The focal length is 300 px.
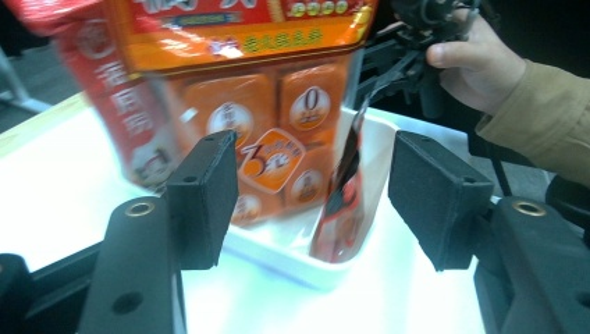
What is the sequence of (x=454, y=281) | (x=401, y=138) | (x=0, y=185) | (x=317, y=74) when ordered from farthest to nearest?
1. (x=0, y=185)
2. (x=454, y=281)
3. (x=317, y=74)
4. (x=401, y=138)

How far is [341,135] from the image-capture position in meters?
0.302

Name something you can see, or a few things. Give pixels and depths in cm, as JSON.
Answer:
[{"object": "pouch", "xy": [265, 139], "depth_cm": 23.8}]

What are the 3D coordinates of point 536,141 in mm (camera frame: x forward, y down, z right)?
(325, -28, 262)

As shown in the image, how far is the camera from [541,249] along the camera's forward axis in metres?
0.060

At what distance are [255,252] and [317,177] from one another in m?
0.090

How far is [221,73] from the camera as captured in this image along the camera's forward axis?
19.5 cm

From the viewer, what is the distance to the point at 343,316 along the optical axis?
0.239m

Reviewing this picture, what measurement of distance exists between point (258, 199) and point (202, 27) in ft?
0.461

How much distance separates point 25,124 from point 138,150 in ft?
0.927

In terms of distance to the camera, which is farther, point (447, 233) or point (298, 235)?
point (298, 235)

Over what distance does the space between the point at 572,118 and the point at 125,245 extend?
1.323 feet

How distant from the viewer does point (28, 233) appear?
27.0cm

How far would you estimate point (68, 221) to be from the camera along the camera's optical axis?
0.281 meters

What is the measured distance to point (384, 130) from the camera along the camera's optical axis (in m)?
0.284

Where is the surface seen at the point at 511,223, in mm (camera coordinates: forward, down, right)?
(67, 13, 49)

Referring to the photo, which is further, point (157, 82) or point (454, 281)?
point (454, 281)

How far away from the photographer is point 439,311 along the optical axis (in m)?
0.247
